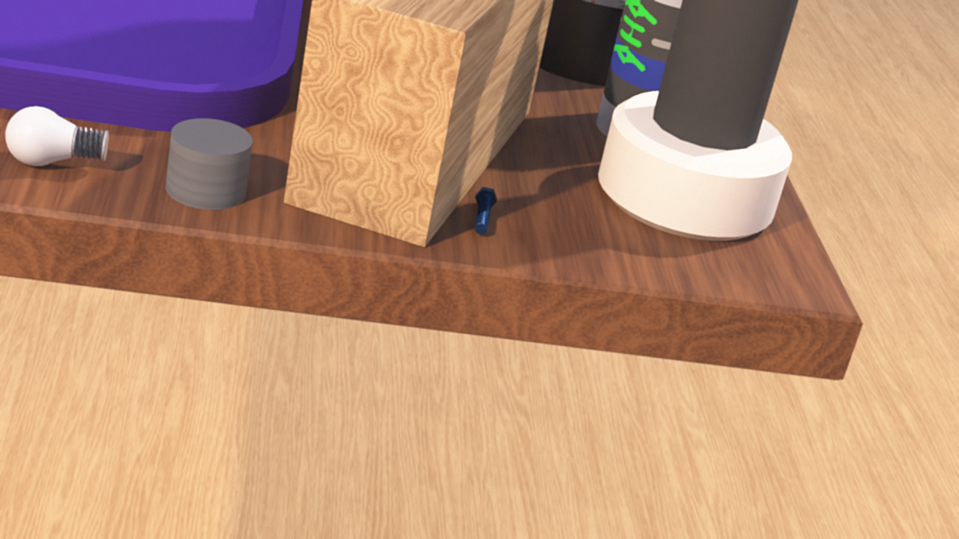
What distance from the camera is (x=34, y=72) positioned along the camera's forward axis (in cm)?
62.8

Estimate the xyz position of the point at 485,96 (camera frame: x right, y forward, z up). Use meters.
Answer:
(0.002, 0.622, 0.067)

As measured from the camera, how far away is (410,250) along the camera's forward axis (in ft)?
1.96

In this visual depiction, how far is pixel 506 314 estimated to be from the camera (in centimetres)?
60.4

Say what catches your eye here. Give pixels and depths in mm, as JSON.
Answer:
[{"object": "cylinder", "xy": [208, 164], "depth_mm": 585}]

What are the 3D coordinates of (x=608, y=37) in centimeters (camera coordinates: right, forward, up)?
(6.1, 76.0, 11.0)

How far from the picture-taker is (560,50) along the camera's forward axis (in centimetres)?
76.8

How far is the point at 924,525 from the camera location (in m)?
1.79

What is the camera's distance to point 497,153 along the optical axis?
682 millimetres

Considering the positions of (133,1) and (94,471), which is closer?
(133,1)

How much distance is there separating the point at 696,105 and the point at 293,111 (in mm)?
172

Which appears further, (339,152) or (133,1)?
(133,1)

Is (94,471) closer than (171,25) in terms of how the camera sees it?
No

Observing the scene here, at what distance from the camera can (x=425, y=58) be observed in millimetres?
566

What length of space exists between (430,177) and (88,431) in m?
1.16

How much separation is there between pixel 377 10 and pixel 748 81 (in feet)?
0.51

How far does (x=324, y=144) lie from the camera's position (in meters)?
0.59

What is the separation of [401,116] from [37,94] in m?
0.16
